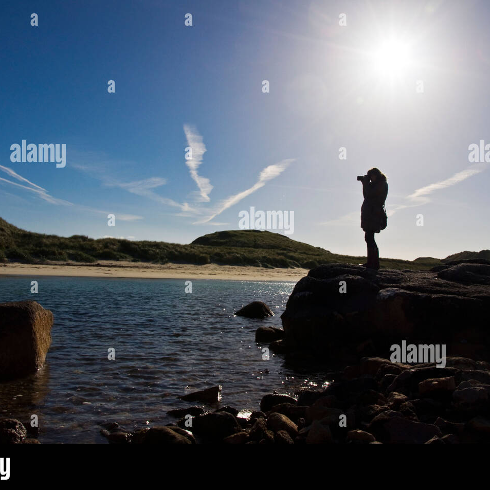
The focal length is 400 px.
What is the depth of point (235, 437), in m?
5.62
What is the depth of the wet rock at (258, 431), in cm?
569.5
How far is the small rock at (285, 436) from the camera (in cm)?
542.2
